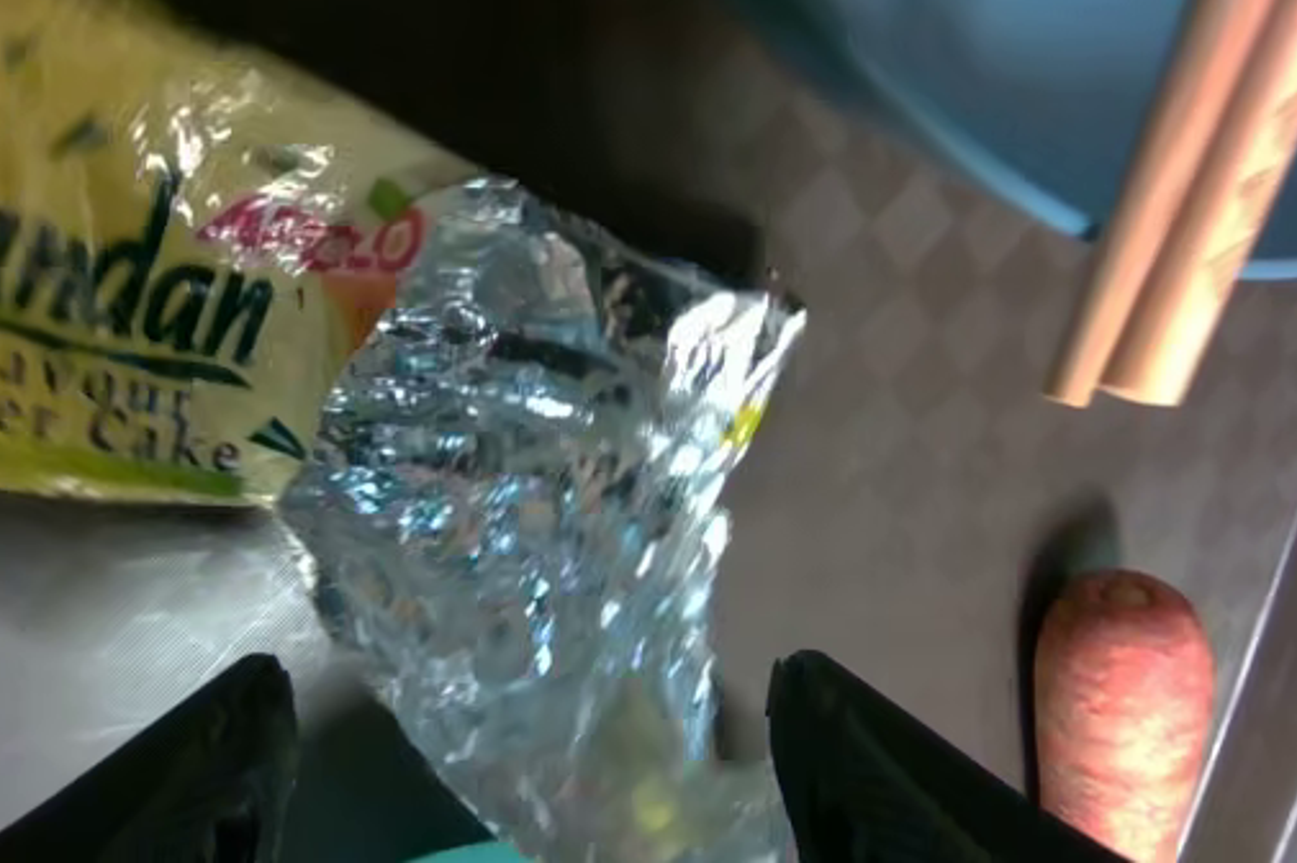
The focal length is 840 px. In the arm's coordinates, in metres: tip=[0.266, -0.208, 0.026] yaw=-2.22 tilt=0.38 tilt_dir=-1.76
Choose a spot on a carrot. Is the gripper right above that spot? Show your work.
Carrot: at (1126, 661)
Where the gripper would land: (445, 570)
Gap right in the image ≈ 0.119 m
Gap up in the image ≈ -0.026 m
Image right, in the arm's axes = (cos(yaw), sin(yaw)) = (cos(-2.22), sin(-2.22)) = (-0.605, -0.797)
Image up, in the arm's axes = (-sin(yaw), cos(yaw)) = (0.797, -0.605)
Move = gap right × image right + gap up × image up = 0.119 × (-0.605, -0.797) + (-0.026) × (0.797, -0.605) = (-0.093, -0.079) m
Goal = tip + move = (0.266, -0.208) + (-0.093, -0.079) = (0.173, -0.287) m
Length of the move = √((-0.093)² + (-0.079)²) = 0.122 m
Lined up (within 0.02 m)? 0.122 ≥ 0.02, so no
